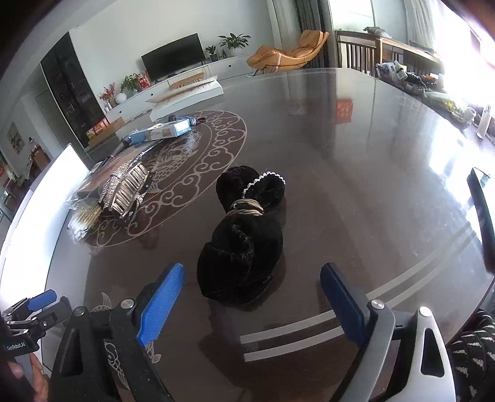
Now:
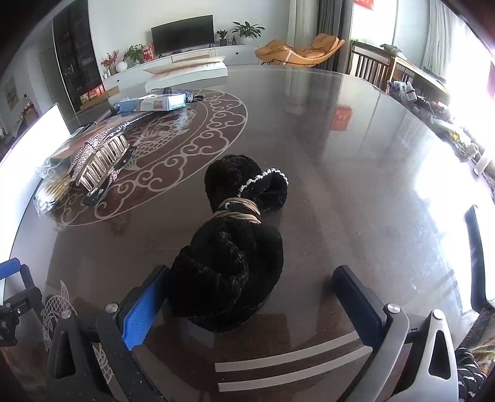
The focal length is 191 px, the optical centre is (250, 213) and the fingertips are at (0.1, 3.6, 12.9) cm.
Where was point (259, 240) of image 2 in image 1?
[261, 227]
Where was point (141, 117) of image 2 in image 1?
[154, 146]
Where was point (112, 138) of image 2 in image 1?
[133, 168]
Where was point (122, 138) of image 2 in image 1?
[142, 166]
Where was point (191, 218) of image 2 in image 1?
[211, 222]
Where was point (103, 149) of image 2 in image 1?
[127, 178]
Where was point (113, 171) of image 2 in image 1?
[138, 195]
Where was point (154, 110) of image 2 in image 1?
[163, 138]
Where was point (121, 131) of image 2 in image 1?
[139, 161]
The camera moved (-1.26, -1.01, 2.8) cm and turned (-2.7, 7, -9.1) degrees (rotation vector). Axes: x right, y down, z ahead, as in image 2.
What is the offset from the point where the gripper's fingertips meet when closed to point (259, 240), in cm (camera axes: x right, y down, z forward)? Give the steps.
Same point in image 1: (261, 227)
Lens distortion: small
Without the rotation = (261, 227) rotated by (2.7, -7, 9.1) degrees = (236, 218)
Disparity in x = 236 − 259 = -23 px
Pixels from centre = 236 − 250 = -14 px
Depth = (focal length × move right − pixels from centre × move ahead) ÷ disparity = (191 × (-1.26) − (-14) × 2.8) ÷ (-23) = (-240.66 − (-39.2)) ÷ (-23) = -201.46 ÷ (-23) = 8.8 cm
Right of the camera = (x − centre x) × depth ÷ focal length = (259 − 250) × 8.8 ÷ 191 = 0.4 cm
Down from the camera = (y − centre y) × depth ÷ focal length = (240 − 213) × 8.8 ÷ 191 = 1.2 cm
From the fingertips = (right, down, depth) − fingertips = (0.4, 1.2, 8.8) − (0.1, 3.6, 12.9) = (0.3, -2.4, -4.1) cm
Between the fingers? no
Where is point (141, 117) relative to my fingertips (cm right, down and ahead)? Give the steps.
Same point in image 1: (154, 146)
Lens distortion: too large to triangulate
Depth ≈ 22.1 cm
Right of the camera ≈ -15.9 cm
Down from the camera ≈ -13.9 cm
From the fingertips = (right, down, depth) − fingertips = (-15.9, -13.9, 22.1) − (0.1, 3.6, 12.9) = (-16.0, -17.5, 9.2) cm
Between the fingers? no
